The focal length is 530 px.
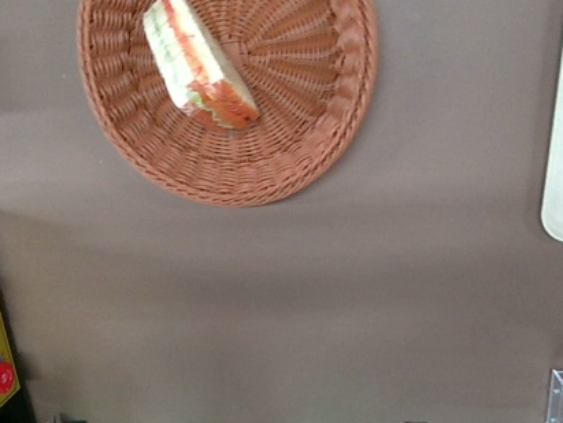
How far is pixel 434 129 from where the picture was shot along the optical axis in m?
0.561

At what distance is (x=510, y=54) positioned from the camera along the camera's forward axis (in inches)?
20.94

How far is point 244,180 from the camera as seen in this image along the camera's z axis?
0.572m

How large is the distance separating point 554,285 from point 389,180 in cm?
22.2

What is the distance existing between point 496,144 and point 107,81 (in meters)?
0.407

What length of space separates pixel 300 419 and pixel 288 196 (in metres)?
0.319

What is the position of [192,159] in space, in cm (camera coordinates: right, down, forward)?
(-9.7, -5.6, 58.9)

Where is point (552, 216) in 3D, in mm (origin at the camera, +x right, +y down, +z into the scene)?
(290, 6, 564)

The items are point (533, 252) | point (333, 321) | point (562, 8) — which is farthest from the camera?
point (333, 321)

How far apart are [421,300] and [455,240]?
82 mm

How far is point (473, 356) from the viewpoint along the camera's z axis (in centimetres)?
62.2

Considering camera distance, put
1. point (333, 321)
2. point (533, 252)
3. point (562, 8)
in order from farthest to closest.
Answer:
point (333, 321)
point (533, 252)
point (562, 8)

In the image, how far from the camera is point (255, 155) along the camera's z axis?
1.913 feet

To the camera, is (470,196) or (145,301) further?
(145,301)

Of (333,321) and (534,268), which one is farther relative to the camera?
(333,321)

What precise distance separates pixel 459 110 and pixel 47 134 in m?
0.459

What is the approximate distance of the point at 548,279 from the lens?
23.03 inches

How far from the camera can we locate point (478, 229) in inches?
22.89

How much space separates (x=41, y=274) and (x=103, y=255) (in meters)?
0.093

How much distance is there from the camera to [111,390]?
0.714 meters

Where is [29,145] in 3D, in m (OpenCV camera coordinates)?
(-0.295, -0.076, 0.633)

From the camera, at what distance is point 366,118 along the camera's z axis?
0.568 meters

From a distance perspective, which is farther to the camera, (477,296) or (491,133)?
(477,296)
